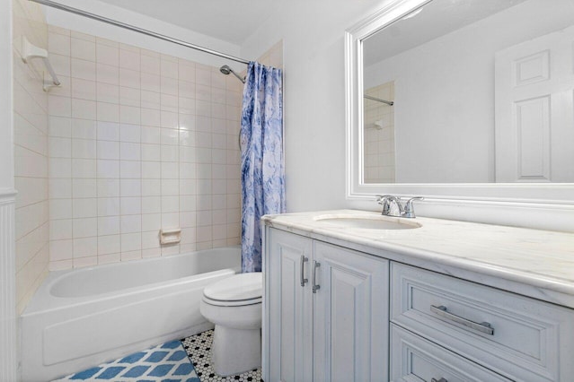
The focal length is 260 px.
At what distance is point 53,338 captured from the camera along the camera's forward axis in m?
1.35

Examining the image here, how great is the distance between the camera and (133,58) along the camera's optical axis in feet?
7.15

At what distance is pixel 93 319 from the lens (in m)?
1.45

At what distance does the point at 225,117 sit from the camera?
2648mm

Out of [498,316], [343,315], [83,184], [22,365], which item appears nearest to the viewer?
[498,316]

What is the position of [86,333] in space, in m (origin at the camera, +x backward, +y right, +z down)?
(-1.43, -1.09, 0.77)

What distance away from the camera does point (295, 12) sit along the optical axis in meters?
1.89

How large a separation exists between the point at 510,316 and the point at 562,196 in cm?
60

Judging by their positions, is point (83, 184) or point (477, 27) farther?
point (83, 184)

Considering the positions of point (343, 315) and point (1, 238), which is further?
point (1, 238)

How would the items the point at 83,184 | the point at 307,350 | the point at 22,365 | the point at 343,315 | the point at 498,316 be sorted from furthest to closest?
the point at 83,184
the point at 22,365
the point at 307,350
the point at 343,315
the point at 498,316

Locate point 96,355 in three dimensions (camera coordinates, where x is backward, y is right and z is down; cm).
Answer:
(-146, -106, 91)

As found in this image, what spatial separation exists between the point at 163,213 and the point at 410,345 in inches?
86.4

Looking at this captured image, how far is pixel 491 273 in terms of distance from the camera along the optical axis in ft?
1.57

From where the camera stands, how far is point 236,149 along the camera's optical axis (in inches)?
108

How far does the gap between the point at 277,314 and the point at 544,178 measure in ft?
3.54

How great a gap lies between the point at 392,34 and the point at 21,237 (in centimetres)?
213

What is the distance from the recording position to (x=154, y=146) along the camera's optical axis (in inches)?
89.5

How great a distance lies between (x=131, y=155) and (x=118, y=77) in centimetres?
63

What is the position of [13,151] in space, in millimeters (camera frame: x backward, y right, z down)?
(-1230, -1287, -188)

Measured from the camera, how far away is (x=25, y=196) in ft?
4.58

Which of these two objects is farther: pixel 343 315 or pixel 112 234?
pixel 112 234

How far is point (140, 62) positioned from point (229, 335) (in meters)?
2.23
